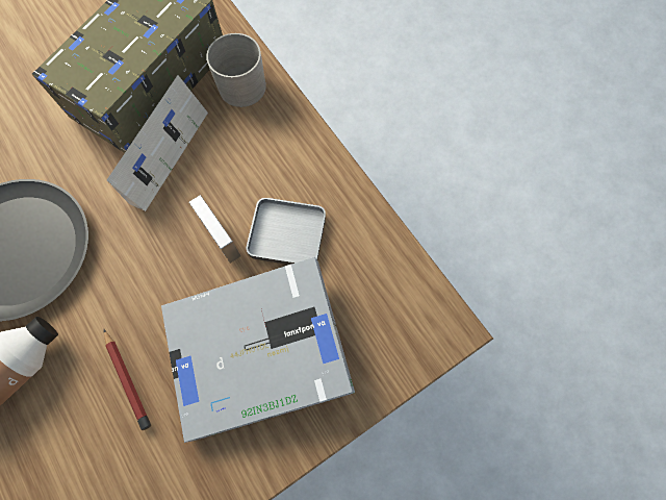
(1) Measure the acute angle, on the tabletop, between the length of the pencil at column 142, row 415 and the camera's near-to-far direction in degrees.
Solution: About 29 deg.
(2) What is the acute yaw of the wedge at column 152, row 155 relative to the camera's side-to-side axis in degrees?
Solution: About 65 deg.
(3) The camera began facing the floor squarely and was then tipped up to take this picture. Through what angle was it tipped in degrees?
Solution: About 19 deg.
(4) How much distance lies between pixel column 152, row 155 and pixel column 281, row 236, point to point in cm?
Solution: About 18.3 cm.
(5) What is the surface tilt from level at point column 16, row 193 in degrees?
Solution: About 25 deg.
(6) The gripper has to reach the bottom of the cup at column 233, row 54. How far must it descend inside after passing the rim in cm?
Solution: About 5.7 cm.
